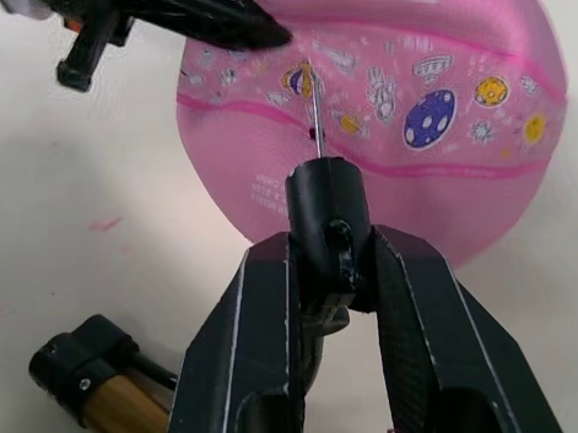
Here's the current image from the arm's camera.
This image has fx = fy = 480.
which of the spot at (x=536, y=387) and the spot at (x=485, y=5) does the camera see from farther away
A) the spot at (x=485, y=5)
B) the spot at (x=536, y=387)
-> A) the spot at (x=485, y=5)
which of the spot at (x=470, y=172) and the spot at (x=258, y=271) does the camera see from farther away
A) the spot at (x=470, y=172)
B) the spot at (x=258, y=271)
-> A) the spot at (x=470, y=172)
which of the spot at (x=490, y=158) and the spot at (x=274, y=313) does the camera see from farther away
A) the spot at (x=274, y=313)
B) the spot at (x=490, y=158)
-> B) the spot at (x=490, y=158)
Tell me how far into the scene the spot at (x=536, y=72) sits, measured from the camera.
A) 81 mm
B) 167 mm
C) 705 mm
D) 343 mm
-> B) 167 mm
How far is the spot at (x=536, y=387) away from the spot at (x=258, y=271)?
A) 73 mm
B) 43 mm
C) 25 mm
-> B) 43 mm
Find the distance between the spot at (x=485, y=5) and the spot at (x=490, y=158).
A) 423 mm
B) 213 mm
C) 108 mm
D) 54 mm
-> D) 54 mm
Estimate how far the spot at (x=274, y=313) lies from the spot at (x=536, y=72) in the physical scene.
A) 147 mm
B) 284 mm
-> A) 147 mm
